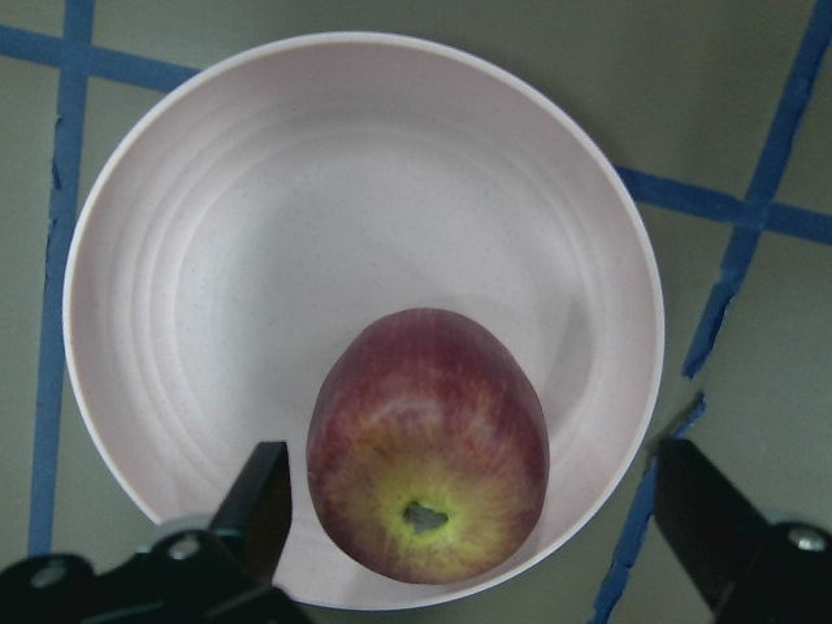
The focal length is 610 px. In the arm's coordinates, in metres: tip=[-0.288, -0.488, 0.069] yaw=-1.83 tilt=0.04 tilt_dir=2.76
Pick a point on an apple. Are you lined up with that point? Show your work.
Apple: pixel (429, 441)
Going straight down, the gripper lands at: (470, 457)
Error right in the image ≈ -0.011 m
Error up in the image ≈ 0.005 m
Image right, in the arm's axes = (cos(yaw), sin(yaw)) = (cos(-1.83), sin(-1.83)) = (-0.256, -0.967)
Image up, in the arm's axes = (-sin(yaw), cos(yaw)) = (0.967, -0.256)
Move = error right * image right + error up * image up = -0.011 * (-0.256, -0.967) + 0.005 * (0.967, -0.256) = (0.008, 0.009) m
New position = tip + move = (-0.288, -0.488) + (0.008, 0.009) = (-0.280, -0.479) m
Length of the move = sqrt(0.008^2 + 0.009^2) = 0.012 m
Lined up (within 0.02 m)? 0.012 < 0.02, so yes
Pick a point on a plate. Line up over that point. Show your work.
Plate: pixel (333, 181)
Going straight down, the gripper lands at: (470, 457)
Error right in the image ≈ -0.044 m
Error up in the image ≈ 0.069 m
Image right, in the arm's axes = (cos(yaw), sin(yaw)) = (cos(-1.83), sin(-1.83)) = (-0.256, -0.967)
Image up, in the arm's axes = (-sin(yaw), cos(yaw)) = (0.967, -0.256)
Move = error right * image right + error up * image up = -0.044 * (-0.256, -0.967) + 0.069 * (0.967, -0.256) = (0.078, 0.025) m
New position = tip + move = (-0.288, -0.488) + (0.078, 0.025) = (-0.210, -0.463) m
Length of the move = sqrt(0.078^2 + 0.025^2) = 0.082 m
Lined up to begin with (within 0.02 m)? 0.082 >= 0.02, so no
